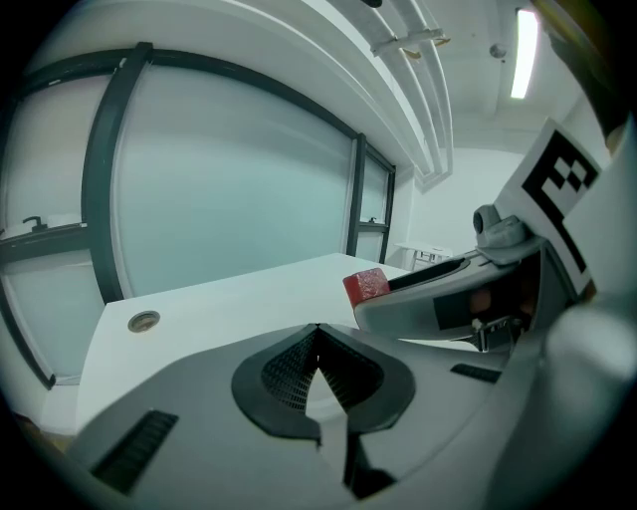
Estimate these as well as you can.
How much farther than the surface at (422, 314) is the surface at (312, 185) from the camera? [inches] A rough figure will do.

38 inches

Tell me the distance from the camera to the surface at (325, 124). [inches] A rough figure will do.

38 inches

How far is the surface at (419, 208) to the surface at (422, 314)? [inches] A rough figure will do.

124 inches

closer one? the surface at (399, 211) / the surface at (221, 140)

The surface at (221, 140)

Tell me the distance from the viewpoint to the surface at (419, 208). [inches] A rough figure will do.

97 inches

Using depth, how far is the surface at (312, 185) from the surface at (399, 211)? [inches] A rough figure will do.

56 inches

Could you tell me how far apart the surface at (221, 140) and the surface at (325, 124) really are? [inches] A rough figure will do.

32 inches

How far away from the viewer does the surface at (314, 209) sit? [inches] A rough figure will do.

44 inches

